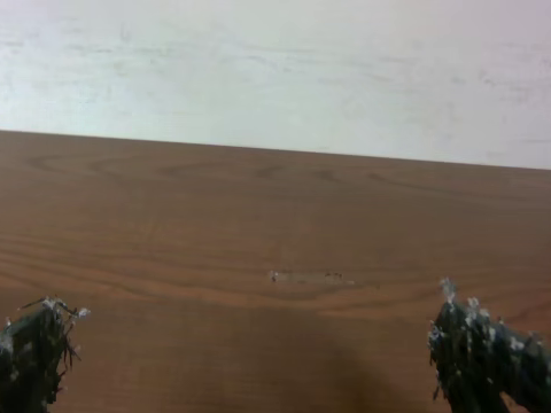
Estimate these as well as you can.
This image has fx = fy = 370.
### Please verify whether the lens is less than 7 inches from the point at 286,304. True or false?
false

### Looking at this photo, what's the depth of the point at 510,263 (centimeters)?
42.0 centimeters

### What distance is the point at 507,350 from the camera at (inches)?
2.9 inches

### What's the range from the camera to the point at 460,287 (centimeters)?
37.8 centimeters

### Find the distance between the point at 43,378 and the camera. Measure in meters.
0.084 meters

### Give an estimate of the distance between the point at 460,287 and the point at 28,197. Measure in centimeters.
49.1 centimeters

